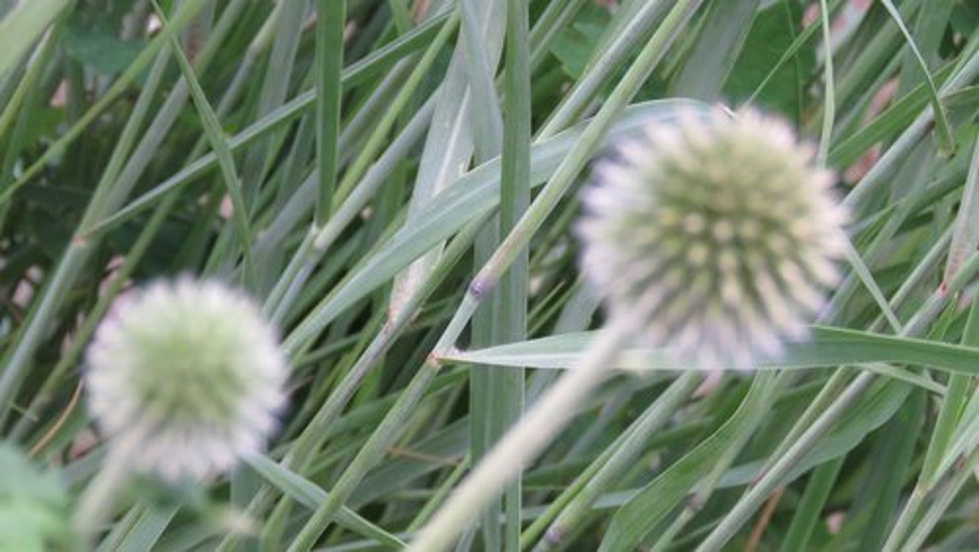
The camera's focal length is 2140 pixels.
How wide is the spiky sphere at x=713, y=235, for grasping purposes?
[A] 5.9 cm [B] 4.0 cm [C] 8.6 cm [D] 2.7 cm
B
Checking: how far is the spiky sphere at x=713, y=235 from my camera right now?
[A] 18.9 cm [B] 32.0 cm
B
